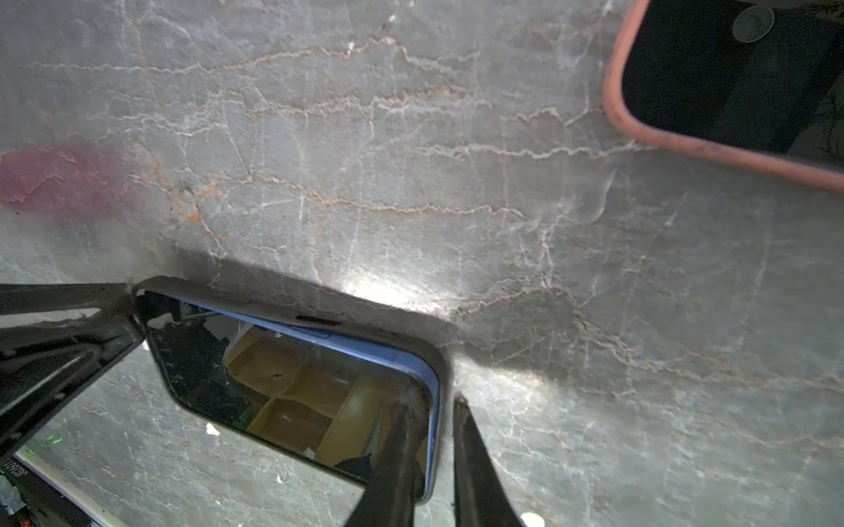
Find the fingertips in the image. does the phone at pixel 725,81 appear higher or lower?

higher

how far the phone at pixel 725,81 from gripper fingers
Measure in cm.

11.2

